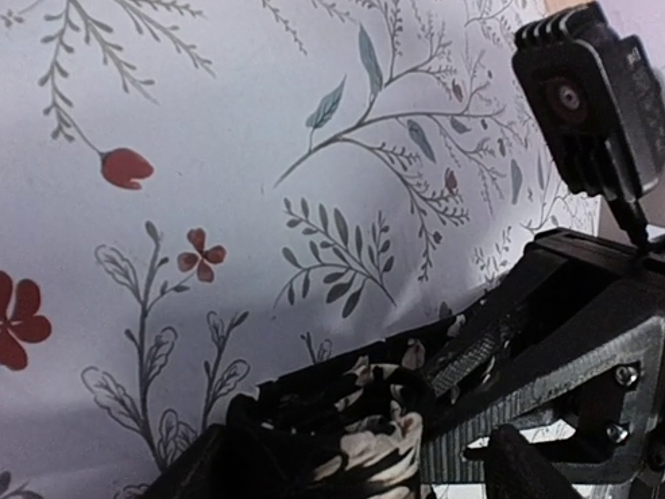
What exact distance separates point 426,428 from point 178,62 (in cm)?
10.9

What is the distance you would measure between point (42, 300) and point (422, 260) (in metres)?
0.132

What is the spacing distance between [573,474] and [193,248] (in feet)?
0.420

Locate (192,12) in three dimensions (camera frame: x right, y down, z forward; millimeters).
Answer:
(-37, -60, 104)

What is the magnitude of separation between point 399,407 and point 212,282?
0.183ft

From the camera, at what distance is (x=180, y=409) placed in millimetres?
95

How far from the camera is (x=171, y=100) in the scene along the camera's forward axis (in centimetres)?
9.9

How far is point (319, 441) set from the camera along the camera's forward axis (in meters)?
0.084

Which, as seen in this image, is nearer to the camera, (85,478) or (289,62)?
(85,478)

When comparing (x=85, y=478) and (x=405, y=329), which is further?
(x=405, y=329)

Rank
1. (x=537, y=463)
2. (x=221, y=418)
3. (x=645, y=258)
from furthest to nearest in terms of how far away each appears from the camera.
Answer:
1. (x=645, y=258)
2. (x=221, y=418)
3. (x=537, y=463)

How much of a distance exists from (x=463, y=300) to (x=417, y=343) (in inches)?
2.31

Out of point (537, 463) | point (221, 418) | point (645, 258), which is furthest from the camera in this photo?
point (645, 258)

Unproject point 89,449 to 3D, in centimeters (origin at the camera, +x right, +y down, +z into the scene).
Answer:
(-4.9, 4.0, 7.8)

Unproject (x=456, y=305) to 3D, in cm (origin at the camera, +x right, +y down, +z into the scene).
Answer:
(5.2, 2.4, 19.0)

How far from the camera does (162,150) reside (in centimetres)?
9.7

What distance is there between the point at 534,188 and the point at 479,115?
9.0 cm

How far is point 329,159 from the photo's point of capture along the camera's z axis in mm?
139

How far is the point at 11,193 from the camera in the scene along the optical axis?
0.236 ft

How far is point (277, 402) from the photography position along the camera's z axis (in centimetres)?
10.7

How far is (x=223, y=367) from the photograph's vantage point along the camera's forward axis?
104mm

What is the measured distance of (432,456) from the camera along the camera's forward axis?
0.108 metres

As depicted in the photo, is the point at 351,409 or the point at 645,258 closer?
the point at 351,409
